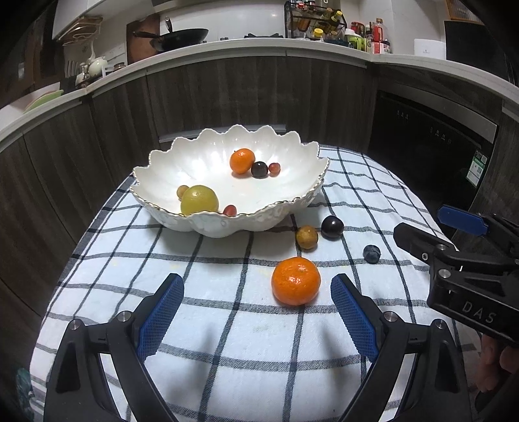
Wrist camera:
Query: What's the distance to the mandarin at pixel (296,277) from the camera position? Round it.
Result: 6 in
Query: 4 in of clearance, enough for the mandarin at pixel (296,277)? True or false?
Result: true
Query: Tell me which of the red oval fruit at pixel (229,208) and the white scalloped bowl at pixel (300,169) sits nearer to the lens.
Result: the red oval fruit
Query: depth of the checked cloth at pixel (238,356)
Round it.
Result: 5 in
